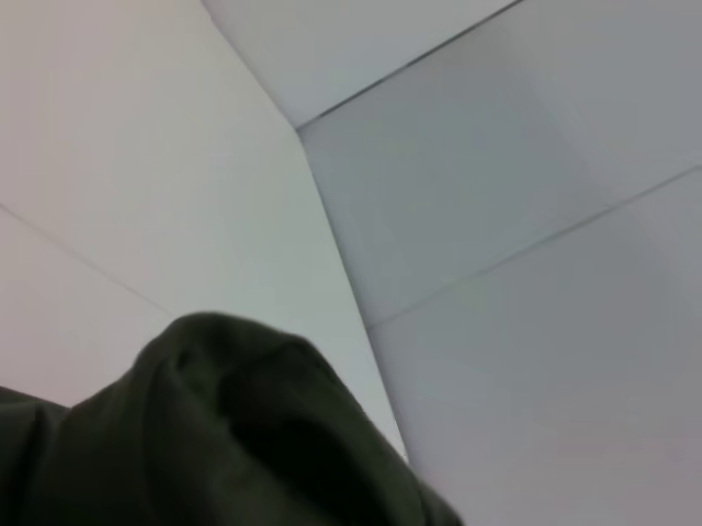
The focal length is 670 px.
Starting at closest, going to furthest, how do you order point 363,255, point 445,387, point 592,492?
point 592,492
point 445,387
point 363,255

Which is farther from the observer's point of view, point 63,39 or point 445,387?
point 445,387

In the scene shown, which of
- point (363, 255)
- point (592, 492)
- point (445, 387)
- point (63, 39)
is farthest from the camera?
point (363, 255)

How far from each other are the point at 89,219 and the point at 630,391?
574 mm

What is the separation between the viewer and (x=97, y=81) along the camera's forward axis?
46.8 cm

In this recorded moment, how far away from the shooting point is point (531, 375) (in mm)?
755

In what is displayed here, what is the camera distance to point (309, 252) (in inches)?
31.31

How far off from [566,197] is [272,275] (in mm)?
420

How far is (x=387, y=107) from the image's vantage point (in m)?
1.035

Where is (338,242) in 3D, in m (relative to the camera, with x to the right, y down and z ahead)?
(-0.008, -0.037, 0.959)

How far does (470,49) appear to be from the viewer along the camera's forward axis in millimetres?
1022

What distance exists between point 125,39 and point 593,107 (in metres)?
0.608

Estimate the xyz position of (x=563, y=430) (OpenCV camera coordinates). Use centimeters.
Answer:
(23.3, 17.2, 71.5)

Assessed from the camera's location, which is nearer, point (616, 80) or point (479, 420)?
point (479, 420)

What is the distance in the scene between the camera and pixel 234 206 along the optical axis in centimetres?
61.6

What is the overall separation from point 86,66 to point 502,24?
0.735 meters

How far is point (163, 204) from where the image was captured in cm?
47.3

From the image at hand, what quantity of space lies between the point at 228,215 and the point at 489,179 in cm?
43.5

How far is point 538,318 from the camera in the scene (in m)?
0.782

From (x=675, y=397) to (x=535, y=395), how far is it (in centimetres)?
13.7

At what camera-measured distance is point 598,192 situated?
0.827m

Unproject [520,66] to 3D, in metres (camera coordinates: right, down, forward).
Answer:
(0.255, -0.293, 0.972)

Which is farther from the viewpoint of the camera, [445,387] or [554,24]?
[554,24]
